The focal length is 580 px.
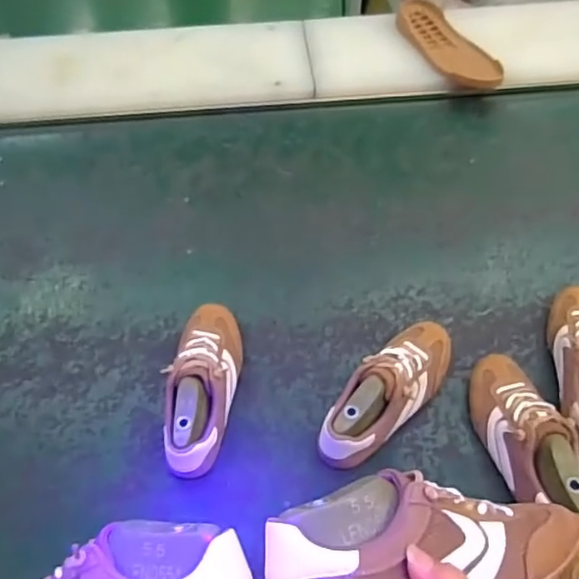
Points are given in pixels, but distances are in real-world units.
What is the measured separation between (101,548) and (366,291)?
1.863ft

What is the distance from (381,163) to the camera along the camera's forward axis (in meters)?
1.035

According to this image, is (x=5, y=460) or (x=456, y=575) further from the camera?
(x=5, y=460)

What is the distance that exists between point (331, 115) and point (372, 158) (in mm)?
153

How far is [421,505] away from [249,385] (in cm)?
41.7

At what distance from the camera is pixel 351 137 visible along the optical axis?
1073 mm

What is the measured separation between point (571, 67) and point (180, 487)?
121.5 centimetres

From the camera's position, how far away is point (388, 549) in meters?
0.353

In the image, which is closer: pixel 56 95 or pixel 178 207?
pixel 178 207

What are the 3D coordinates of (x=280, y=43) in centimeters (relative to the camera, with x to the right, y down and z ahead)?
(-1.9, -49.5, 119.6)

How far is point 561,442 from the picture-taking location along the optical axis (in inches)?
24.54

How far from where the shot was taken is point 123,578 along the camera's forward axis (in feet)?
1.170

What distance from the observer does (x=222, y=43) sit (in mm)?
1215

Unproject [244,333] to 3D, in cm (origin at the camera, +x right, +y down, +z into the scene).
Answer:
(-6.4, 6.3, 81.3)

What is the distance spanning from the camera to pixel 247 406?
2.443ft

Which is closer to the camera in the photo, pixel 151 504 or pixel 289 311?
pixel 151 504

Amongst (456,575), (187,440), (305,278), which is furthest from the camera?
(305,278)

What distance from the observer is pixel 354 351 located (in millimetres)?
801

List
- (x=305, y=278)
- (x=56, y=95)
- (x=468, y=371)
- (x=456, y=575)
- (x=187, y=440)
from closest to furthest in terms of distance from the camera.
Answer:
(x=456, y=575)
(x=187, y=440)
(x=468, y=371)
(x=305, y=278)
(x=56, y=95)

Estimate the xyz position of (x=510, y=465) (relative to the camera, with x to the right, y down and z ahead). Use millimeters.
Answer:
(254, 203, 661)

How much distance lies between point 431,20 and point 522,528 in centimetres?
106.7

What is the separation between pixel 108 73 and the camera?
1161 millimetres

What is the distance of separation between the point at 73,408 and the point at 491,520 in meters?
0.545
